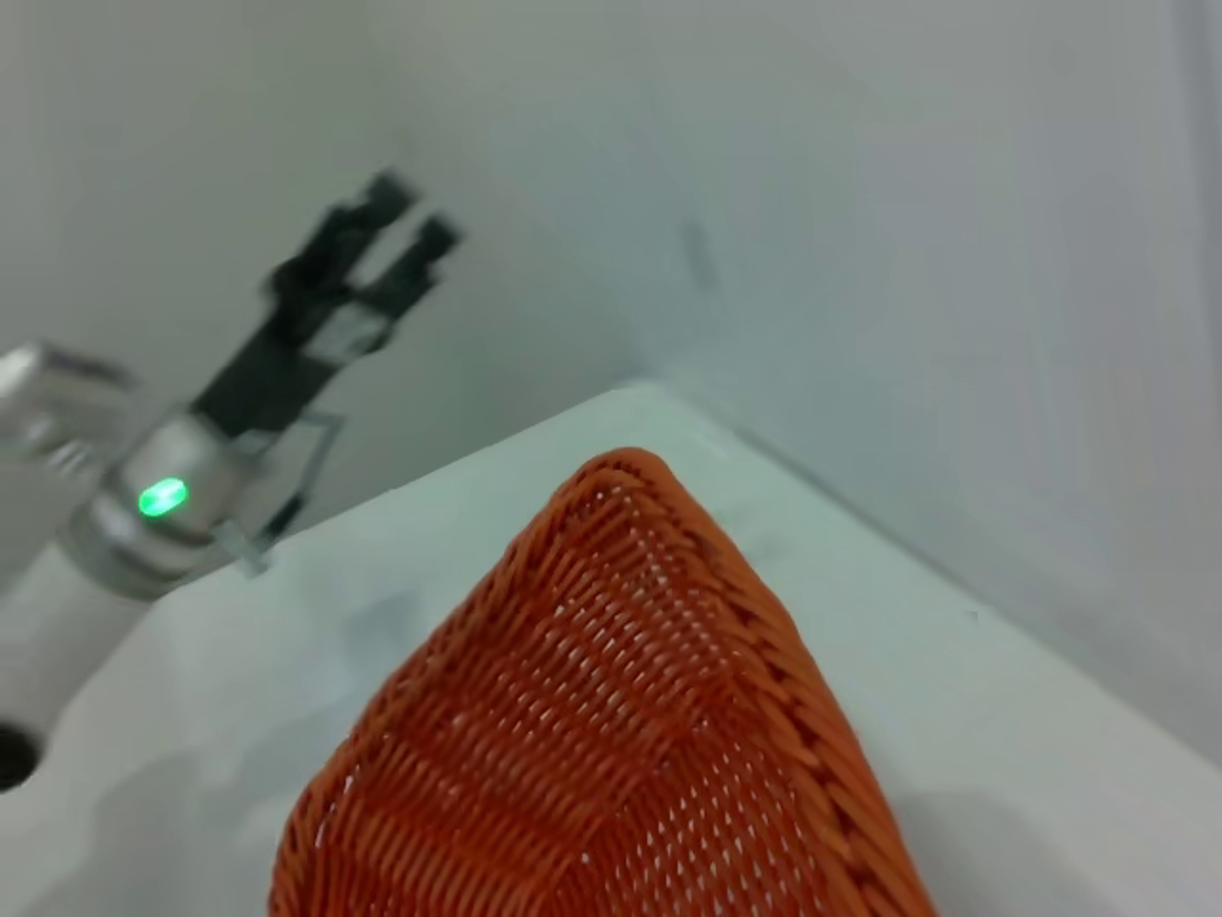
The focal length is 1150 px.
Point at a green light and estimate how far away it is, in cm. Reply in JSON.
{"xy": [163, 497], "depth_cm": 48.9}
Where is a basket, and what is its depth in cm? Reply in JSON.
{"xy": [611, 747], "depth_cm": 49.1}
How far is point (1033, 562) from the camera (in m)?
0.499
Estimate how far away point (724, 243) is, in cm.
65.2
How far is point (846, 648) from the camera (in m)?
0.566
